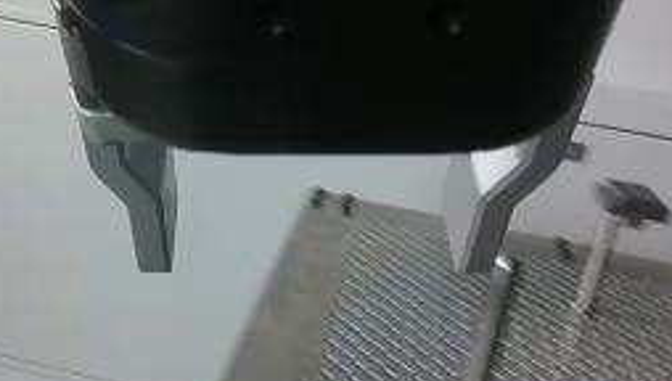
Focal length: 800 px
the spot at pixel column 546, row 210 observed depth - 1.29 m
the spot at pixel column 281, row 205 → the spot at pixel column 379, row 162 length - 0.18 m
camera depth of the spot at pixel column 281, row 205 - 1.34 m
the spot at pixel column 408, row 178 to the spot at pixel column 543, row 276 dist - 0.57 m
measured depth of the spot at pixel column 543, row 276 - 0.74 m
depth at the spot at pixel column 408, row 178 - 1.30 m
